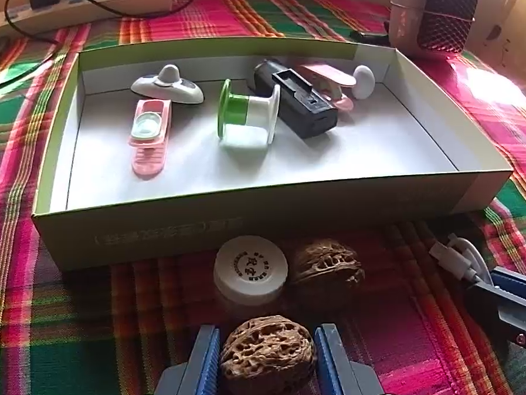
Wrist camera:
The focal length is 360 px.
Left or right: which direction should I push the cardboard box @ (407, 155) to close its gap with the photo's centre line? left
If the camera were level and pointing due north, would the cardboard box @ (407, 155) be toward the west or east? east
